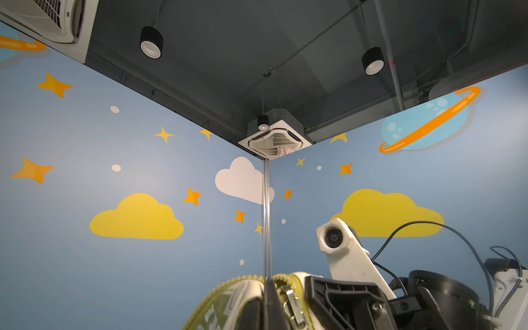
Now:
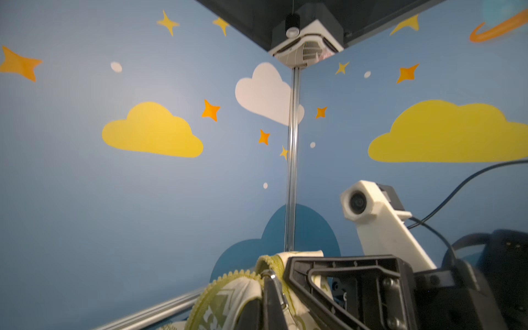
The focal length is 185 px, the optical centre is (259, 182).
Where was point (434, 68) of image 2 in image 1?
[362, 166]
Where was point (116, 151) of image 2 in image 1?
[100, 239]
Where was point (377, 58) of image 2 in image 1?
[324, 156]
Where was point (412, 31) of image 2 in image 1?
[344, 142]
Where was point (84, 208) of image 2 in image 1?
[53, 301]
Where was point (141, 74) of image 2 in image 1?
[137, 171]
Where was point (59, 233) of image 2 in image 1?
out of view
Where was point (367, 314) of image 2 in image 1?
moved
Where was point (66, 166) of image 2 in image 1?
[49, 257]
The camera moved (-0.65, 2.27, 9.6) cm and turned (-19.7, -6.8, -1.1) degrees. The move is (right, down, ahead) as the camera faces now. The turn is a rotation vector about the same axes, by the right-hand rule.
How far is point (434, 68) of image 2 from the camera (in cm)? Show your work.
Same point in image 1: (362, 166)
Lens distortion: small, but non-square pixels can throw off triangulation
Estimated depth ≈ 56.5 cm
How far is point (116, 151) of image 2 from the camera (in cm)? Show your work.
Same point in image 1: (100, 239)
Lens distortion: small
Without the rotation = (100, 239) rotated by (19.7, 6.8, 1.1) degrees = (139, 169)
Disparity in x = 139 − 116 = 23 px
Pixels from centre = 139 − 259 = -120 px
Depth = (focal length × move right − pixels from centre × move ahead) / disparity = (185 × (-0.65) − (-120) × 9.6) / 23 = (-120.25 − (-1152)) / 23 = 1031.75 / 23 = 44.9 cm
